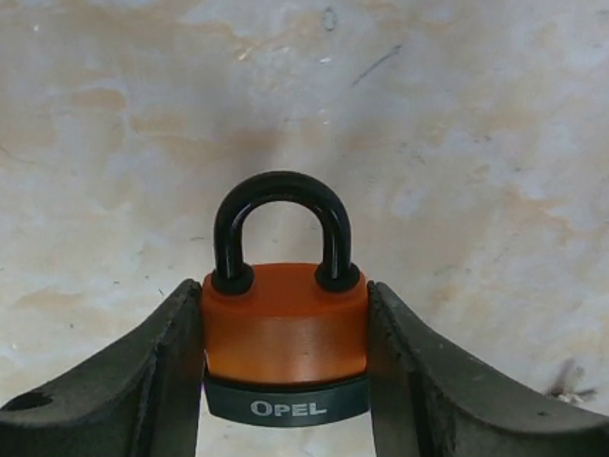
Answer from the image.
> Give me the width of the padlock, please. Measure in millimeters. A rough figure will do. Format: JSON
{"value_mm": 40}
